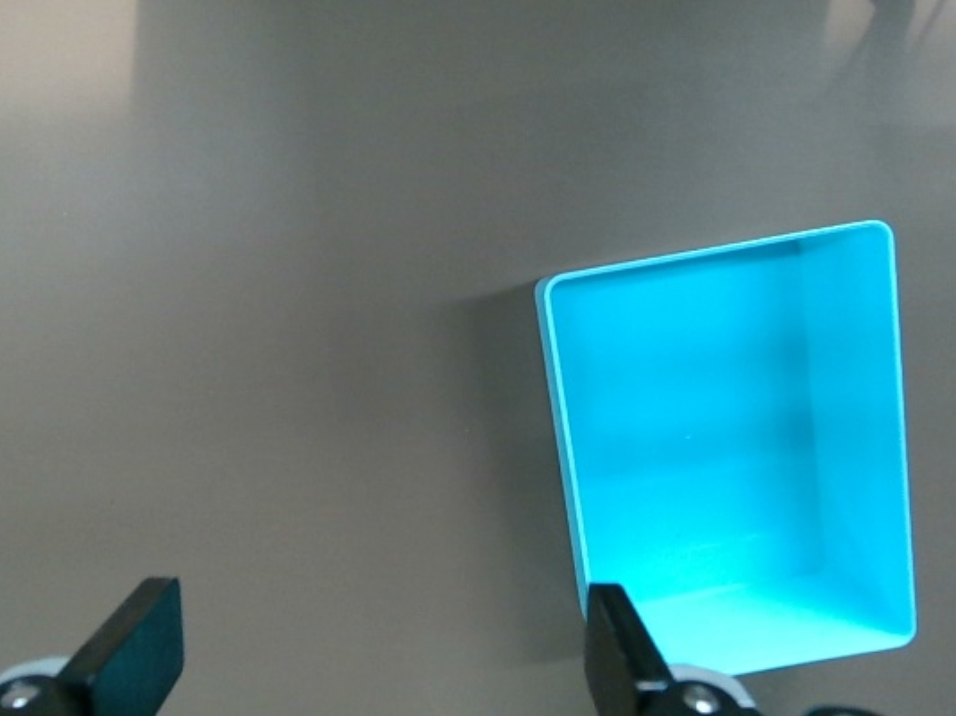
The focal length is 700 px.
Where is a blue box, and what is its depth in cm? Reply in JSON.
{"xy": [727, 401], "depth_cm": 56.1}
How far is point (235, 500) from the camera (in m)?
0.557
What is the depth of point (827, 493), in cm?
56.5
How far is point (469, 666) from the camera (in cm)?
57.9
